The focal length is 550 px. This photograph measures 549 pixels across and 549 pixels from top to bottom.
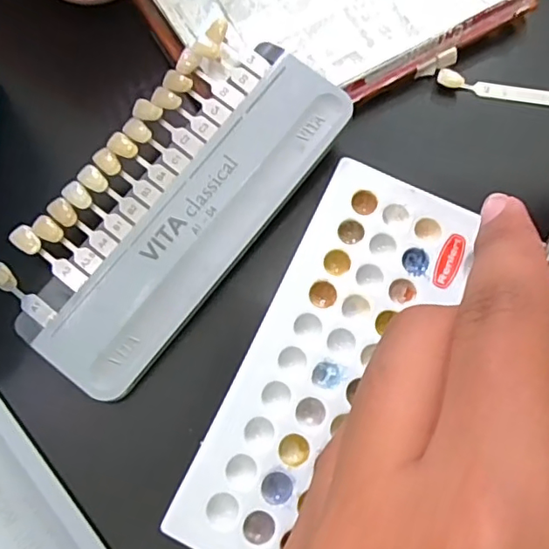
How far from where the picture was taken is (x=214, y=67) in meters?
0.222

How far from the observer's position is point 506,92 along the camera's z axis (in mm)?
243

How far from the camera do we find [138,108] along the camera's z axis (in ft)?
0.709

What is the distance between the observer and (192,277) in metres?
0.202

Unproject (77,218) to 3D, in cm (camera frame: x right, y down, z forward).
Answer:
(-7.4, -2.1, 20.8)

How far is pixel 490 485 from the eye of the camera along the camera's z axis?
72 mm

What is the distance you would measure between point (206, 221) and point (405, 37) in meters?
0.117

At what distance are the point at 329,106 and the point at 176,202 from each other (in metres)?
0.069

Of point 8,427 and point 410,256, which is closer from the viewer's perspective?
point 8,427

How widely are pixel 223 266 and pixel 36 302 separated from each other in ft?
0.229

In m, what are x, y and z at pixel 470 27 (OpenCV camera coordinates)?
(0.085, -0.107, 0.240)

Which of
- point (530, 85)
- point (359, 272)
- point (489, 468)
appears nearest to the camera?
point (489, 468)

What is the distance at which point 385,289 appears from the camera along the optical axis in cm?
20.3

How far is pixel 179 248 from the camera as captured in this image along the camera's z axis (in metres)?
0.204

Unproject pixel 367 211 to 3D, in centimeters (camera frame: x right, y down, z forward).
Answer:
(3.6, -2.4, 21.4)

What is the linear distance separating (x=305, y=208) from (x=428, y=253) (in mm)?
54

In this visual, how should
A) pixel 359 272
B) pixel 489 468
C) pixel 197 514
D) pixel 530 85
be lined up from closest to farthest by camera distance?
pixel 489 468 → pixel 197 514 → pixel 359 272 → pixel 530 85

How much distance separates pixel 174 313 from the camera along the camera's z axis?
7.88 inches

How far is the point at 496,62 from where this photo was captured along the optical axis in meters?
0.249

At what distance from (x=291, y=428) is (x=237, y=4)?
0.572 feet

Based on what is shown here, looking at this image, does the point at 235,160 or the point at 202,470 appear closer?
the point at 202,470

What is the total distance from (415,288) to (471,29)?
12.2cm

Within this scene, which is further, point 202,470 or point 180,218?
point 180,218
